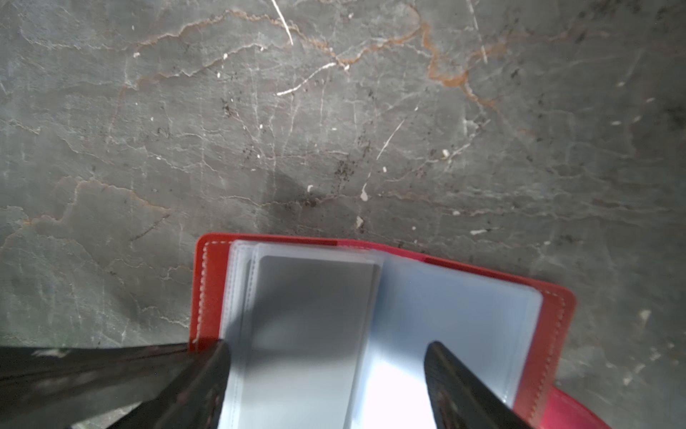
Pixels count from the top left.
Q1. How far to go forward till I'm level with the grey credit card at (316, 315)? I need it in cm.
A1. About 1.2 cm.

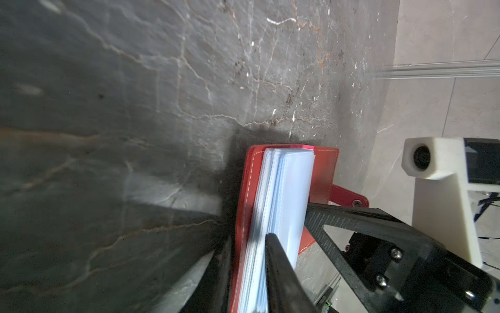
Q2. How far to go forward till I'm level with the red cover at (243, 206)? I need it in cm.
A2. About 0.6 cm.

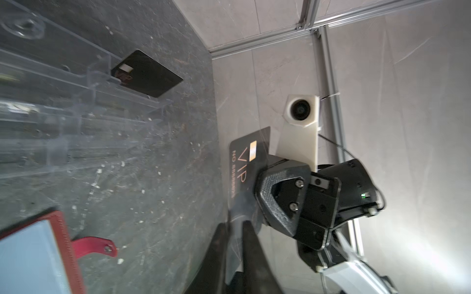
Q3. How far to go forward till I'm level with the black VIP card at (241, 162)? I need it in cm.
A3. About 2.5 cm.

